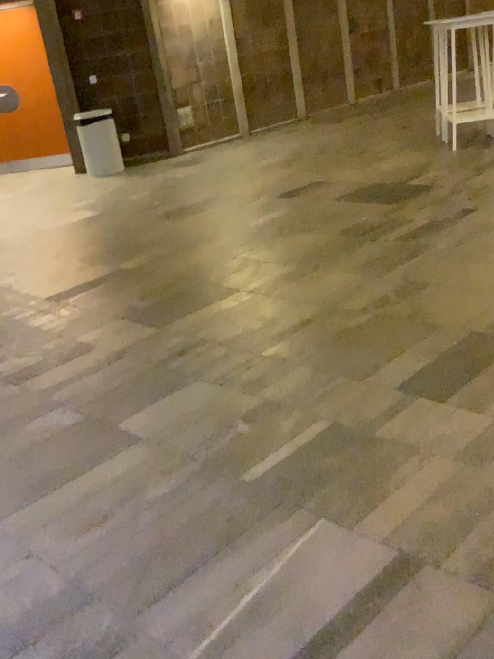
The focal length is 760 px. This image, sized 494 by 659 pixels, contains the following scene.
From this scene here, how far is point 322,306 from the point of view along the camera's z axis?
3.88 meters

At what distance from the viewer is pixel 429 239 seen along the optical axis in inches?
182

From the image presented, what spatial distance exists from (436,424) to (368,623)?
37.7 inches

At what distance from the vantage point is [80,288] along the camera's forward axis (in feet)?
15.9

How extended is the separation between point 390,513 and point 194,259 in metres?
3.04

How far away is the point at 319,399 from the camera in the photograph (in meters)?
2.99

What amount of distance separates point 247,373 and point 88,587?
1343 millimetres

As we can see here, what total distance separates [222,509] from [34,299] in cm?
283

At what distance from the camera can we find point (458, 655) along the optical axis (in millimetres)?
1716

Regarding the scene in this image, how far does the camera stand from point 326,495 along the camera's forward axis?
2.38m

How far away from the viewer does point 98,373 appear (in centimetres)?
358

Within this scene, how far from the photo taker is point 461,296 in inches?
146

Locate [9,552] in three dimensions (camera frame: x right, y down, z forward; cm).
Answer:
(-73, 68, 239)

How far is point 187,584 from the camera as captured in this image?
209 cm

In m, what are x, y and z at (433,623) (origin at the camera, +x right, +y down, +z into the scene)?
(0.44, 0.70, 1.81)

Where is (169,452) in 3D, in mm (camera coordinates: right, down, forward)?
(-281, 447, 2796)
